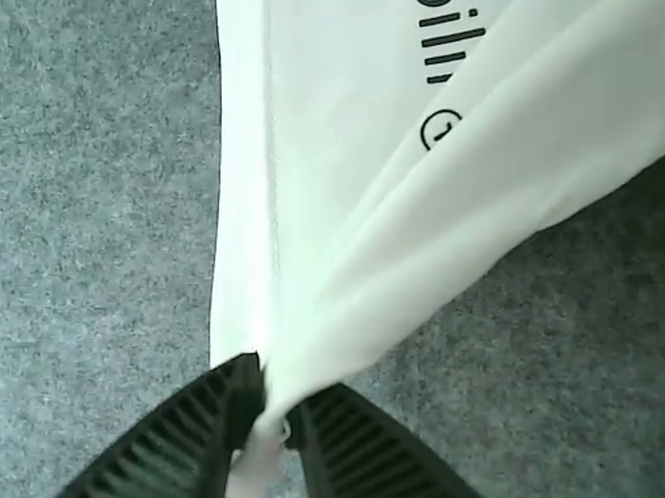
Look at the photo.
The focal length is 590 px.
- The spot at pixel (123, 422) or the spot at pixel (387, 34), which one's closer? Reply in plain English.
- Depth-wise, of the spot at pixel (387, 34) and the spot at pixel (123, 422), the nearer is the spot at pixel (387, 34).
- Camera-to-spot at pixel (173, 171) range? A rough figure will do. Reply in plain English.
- From the viewpoint of this photo, the spot at pixel (173, 171) is 221mm away.
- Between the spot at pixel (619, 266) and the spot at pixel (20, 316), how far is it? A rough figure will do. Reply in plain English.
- The straight-line distance between the spot at pixel (20, 316) and the spot at pixel (619, 266) is 226mm.
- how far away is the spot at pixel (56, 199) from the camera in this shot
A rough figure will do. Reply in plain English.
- Looking through the camera, the spot at pixel (56, 199) is about 234mm away.
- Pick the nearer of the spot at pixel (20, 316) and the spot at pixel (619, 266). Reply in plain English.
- The nearer to the camera, of the spot at pixel (20, 316) and the spot at pixel (619, 266), is the spot at pixel (619, 266).
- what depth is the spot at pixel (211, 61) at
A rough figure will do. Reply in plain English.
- The picture puts the spot at pixel (211, 61) at a depth of 213mm.
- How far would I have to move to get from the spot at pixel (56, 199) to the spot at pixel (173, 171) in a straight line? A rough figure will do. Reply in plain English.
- In the real scene, the spot at pixel (56, 199) and the spot at pixel (173, 171) are separated by 53mm, point to point.
